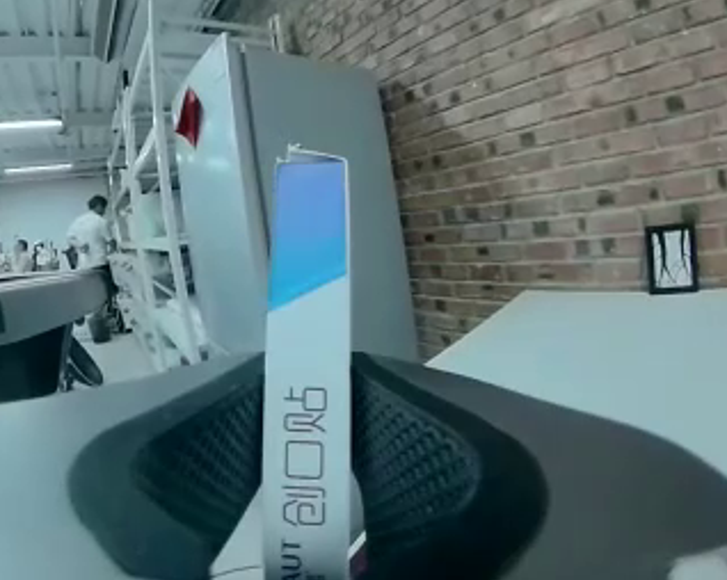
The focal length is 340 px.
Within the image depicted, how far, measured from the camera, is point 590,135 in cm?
69.6

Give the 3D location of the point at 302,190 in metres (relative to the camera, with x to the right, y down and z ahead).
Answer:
(-0.018, -0.030, 0.100)

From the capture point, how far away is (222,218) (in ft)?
2.716

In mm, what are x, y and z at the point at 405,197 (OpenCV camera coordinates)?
(149, -309, 1149)

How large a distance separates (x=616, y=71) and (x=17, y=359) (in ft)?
3.435

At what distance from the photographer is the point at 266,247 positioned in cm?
78.3

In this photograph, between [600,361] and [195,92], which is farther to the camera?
[195,92]

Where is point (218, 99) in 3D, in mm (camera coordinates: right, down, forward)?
(-352, -451, 696)

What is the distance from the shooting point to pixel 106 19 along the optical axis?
1456 mm

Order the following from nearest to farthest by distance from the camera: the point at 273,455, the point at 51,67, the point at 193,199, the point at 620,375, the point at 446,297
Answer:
1. the point at 273,455
2. the point at 620,375
3. the point at 193,199
4. the point at 446,297
5. the point at 51,67

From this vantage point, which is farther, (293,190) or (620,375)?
(620,375)

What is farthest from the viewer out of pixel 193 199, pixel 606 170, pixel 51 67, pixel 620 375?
pixel 51 67

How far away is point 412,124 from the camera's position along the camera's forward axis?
3.384 feet

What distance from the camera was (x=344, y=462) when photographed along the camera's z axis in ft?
0.334

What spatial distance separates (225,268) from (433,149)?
2.361 feet

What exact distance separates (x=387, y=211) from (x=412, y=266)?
0.250 m

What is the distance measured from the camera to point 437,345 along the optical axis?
49.25 inches

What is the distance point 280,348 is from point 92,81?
425.6 centimetres

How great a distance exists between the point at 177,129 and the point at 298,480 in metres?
1.029

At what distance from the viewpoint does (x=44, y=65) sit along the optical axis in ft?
6.484

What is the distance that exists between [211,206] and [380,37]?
0.825 meters

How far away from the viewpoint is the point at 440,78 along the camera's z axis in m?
0.903
